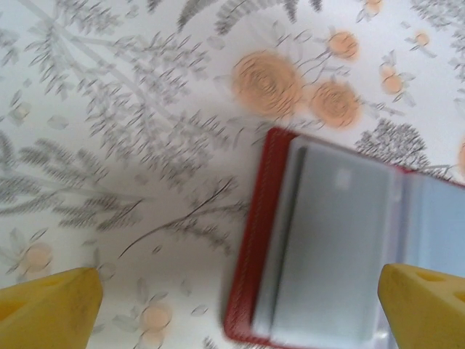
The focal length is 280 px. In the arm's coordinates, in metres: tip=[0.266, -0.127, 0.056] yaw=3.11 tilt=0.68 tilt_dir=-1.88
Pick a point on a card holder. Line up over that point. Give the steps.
Card holder: pixel (327, 241)
Where the gripper would land: (220, 264)
Offset right in the picture ≈ 0.056 m
Offset up in the picture ≈ 0.010 m
Picture right, in the arm's axes = (cos(yaw), sin(yaw)) = (cos(3.11), sin(3.11)) = (-1.000, 0.032)
Picture up, in the arm's axes = (-sin(yaw), cos(yaw)) = (-0.032, -1.000)
Move = offset right × picture right + offset up × picture up = 0.056 × (-1.000, 0.032) + 0.010 × (-0.032, -1.000) = (-0.056, -0.008) m
Goal = tip + move = (0.266, -0.127) + (-0.056, -0.008) = (0.210, -0.135) m
Length of the move = √((-0.056)² + (-0.008)²) = 0.057 m
Already lined up (within 0.02 m)? 0.057 ≥ 0.02, so no
